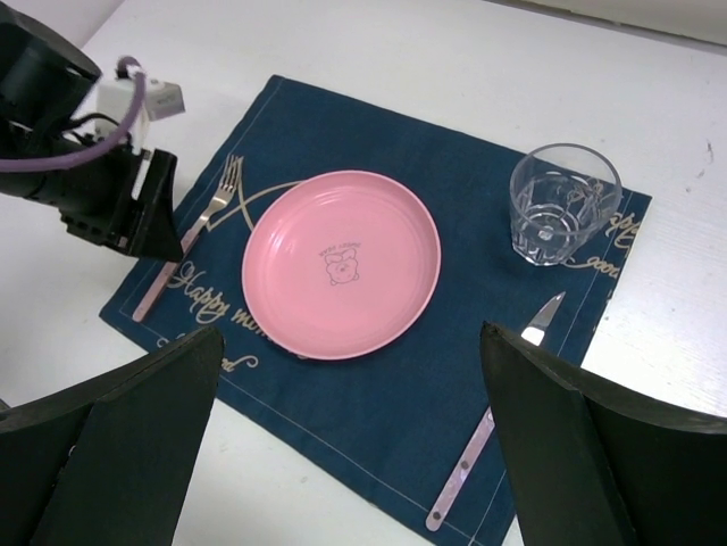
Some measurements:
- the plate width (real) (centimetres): 19.8
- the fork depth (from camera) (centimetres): 53.0
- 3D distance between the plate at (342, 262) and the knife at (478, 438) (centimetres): 21.0
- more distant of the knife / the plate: plate
